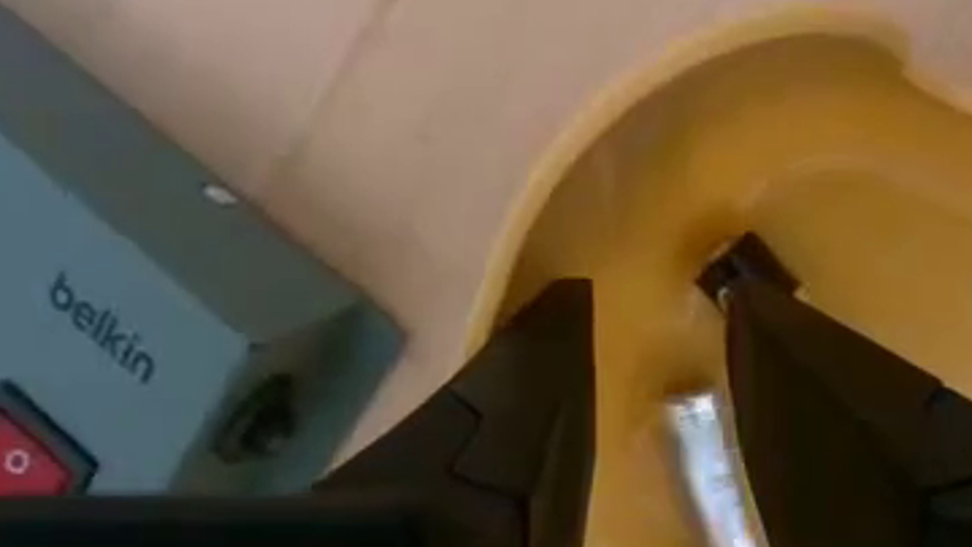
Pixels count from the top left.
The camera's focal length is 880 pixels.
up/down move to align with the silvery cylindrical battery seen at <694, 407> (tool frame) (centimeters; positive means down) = +3.9
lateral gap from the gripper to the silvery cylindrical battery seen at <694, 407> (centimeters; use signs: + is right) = +1.1
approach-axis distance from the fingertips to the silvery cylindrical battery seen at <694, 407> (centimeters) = 3.7
